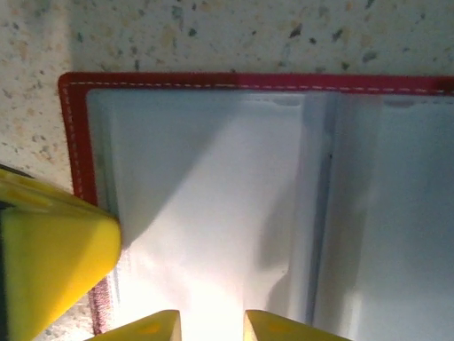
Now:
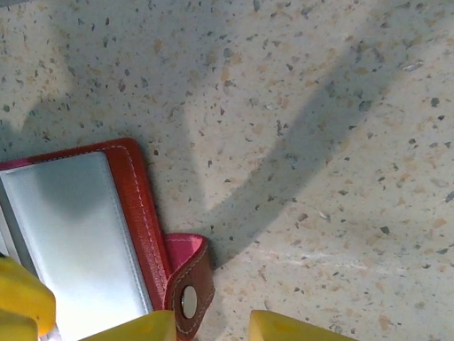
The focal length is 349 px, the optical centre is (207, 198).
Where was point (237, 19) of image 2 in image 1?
out of view
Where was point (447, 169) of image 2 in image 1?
out of view
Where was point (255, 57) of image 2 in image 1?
out of view
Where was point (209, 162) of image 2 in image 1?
out of view
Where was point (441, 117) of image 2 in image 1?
out of view
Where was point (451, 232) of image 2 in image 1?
out of view
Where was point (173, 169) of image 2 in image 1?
out of view
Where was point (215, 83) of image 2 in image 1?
out of view
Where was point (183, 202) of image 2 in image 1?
out of view
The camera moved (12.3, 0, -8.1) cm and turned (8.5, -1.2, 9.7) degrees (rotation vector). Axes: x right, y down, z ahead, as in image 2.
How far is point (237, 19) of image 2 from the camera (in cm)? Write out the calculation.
Same point in image 1: out of view, so can't triangulate
Depth ≈ 10.8 cm
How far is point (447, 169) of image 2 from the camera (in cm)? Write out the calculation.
Same point in image 1: out of view, so can't triangulate
Depth ≈ 10.0 cm
